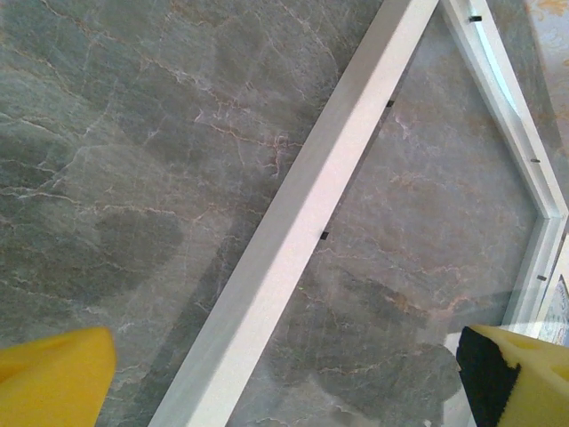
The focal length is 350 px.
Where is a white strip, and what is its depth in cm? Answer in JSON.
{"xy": [208, 384], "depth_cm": 14.4}
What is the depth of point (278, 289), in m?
0.161
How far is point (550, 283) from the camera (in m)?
0.451
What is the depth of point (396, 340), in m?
0.259
